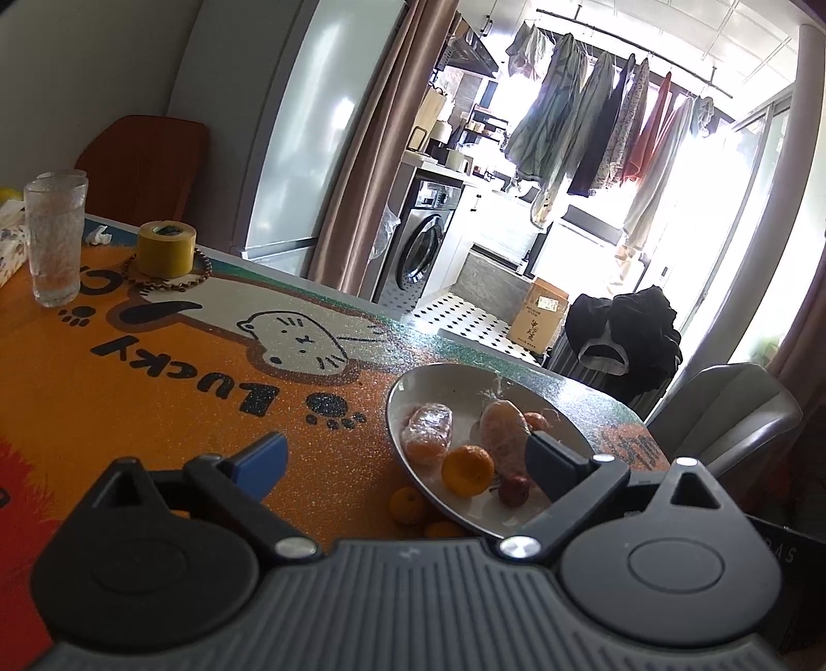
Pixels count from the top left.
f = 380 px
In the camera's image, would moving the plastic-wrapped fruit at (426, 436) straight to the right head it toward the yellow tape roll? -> No
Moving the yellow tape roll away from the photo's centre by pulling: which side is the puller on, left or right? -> Left
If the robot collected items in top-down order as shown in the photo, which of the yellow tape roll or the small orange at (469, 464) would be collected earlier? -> The yellow tape roll
